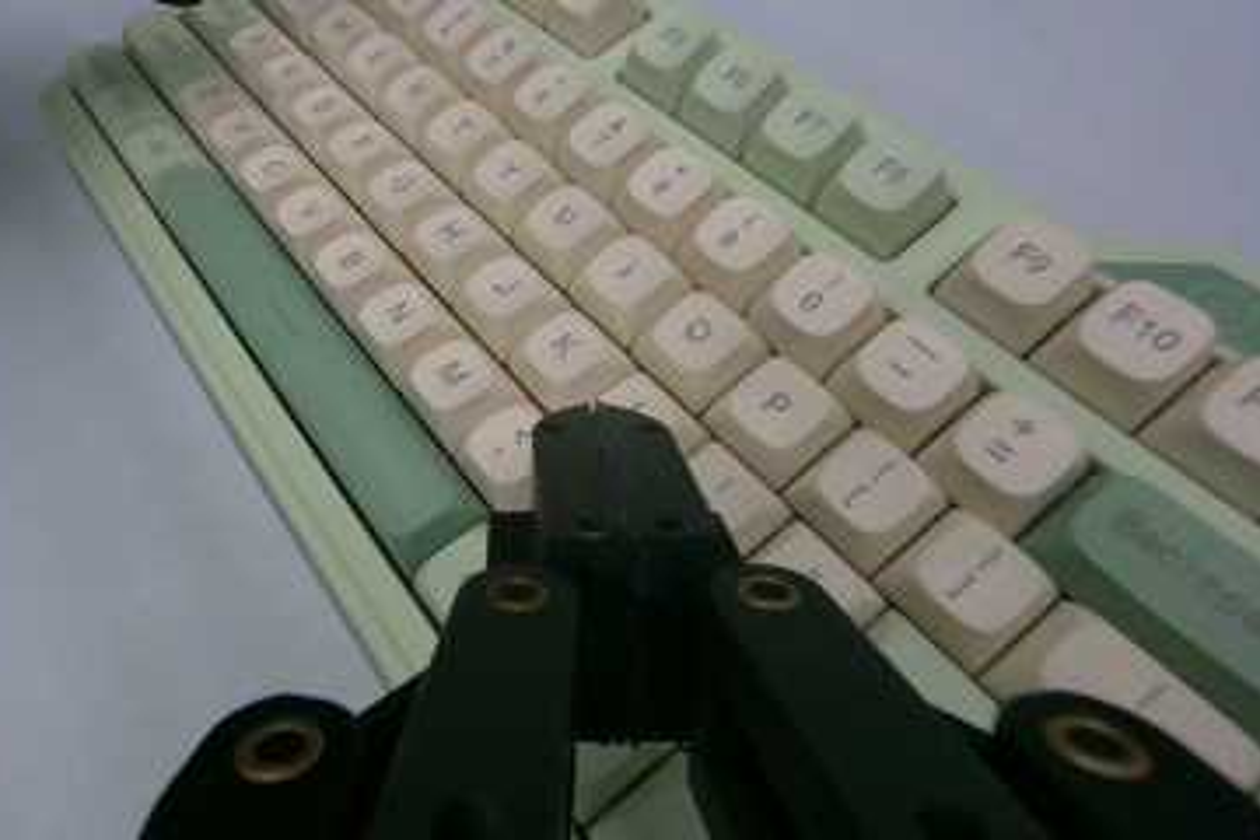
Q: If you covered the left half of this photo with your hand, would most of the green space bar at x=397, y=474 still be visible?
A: no
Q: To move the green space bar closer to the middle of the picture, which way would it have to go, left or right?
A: right
